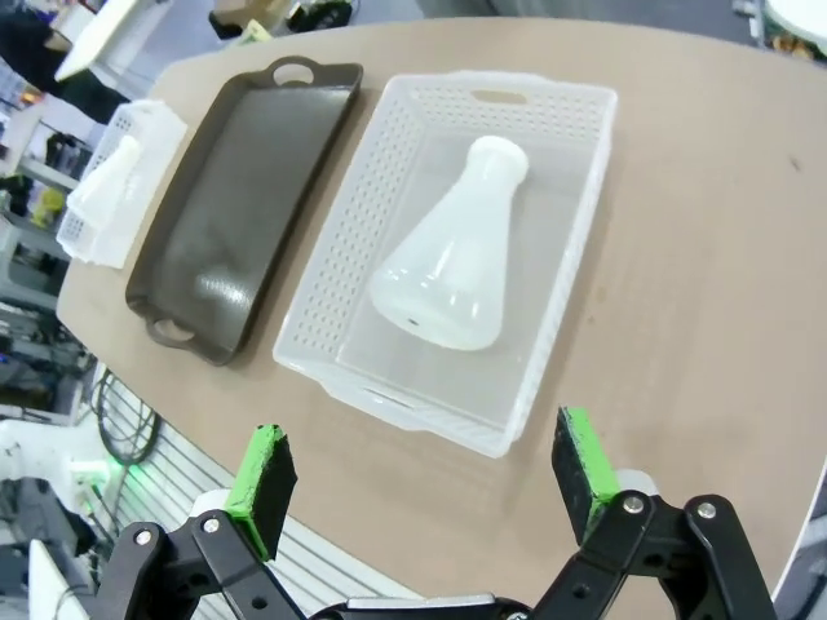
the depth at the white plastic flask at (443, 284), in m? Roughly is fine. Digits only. 0.33
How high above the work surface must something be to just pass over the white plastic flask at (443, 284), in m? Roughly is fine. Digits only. 0.09
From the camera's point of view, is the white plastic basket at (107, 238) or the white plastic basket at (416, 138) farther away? white plastic basket at (107, 238)
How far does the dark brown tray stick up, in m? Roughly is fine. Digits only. 0.02
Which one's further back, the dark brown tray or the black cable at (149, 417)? black cable
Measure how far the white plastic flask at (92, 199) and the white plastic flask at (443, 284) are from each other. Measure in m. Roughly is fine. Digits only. 0.70
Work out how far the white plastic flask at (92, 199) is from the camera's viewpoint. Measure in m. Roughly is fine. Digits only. 0.66
